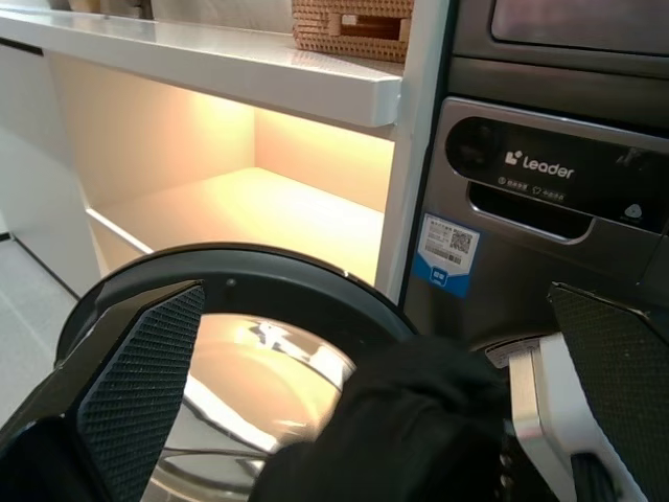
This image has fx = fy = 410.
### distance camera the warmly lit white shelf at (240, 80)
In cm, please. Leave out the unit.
37.8

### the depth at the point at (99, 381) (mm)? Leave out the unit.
68

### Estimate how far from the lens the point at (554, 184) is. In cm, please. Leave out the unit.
30.0

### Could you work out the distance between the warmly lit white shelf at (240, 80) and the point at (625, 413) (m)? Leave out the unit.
0.384

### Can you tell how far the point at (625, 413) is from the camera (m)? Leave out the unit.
0.081

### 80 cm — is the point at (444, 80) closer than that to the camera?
Yep.

